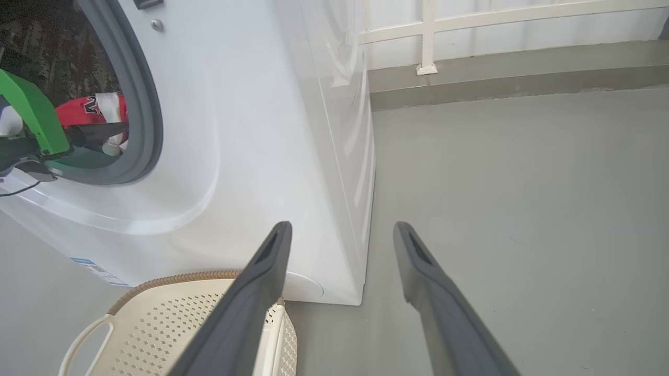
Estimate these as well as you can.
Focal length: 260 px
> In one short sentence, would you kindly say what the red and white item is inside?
The red and white item is inside the washing machine.
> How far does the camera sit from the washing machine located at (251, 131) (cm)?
around 20.0 centimetres
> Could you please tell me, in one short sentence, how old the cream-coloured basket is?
I can't tell the basket's age from this photo.
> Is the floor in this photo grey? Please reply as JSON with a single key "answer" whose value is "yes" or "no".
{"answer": "yes"}
